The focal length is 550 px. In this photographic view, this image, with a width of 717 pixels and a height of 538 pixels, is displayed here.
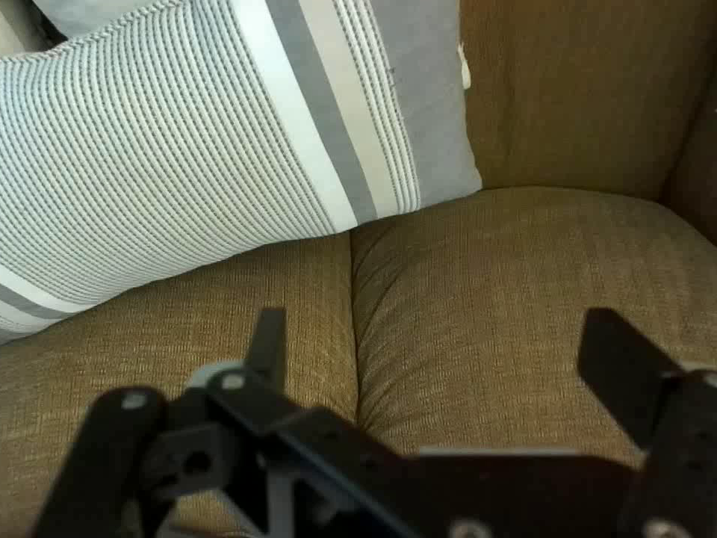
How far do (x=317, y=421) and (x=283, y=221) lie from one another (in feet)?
1.615

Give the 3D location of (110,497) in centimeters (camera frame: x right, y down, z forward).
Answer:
(-3.8, 3.5, 8.1)

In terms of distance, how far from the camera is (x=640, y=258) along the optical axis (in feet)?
2.697

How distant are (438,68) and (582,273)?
422mm

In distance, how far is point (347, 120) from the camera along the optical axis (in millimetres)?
496

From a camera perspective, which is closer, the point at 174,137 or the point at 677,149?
the point at 174,137

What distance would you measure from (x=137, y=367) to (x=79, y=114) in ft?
1.033

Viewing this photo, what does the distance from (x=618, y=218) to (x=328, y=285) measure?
0.465 meters

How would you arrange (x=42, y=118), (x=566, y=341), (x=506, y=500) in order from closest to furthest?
(x=506, y=500)
(x=42, y=118)
(x=566, y=341)

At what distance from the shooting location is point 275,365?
12.9cm

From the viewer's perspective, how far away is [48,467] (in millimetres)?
613

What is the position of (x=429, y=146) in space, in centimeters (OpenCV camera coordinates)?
(7.1, -12.6, 56.5)

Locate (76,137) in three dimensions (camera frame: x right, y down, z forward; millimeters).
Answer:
(-241, -113, 457)

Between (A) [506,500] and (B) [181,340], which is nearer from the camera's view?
(A) [506,500]

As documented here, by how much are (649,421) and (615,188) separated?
2.865 feet

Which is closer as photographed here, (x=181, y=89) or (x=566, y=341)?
(x=181, y=89)

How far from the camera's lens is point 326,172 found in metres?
0.534

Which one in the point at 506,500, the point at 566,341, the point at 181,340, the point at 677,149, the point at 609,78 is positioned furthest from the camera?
the point at 677,149

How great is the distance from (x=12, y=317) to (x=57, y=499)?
62.4 centimetres

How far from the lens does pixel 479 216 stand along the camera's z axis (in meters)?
0.857

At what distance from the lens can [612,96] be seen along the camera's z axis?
80.4cm

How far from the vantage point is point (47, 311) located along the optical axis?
607 millimetres

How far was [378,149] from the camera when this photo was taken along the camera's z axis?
534 mm
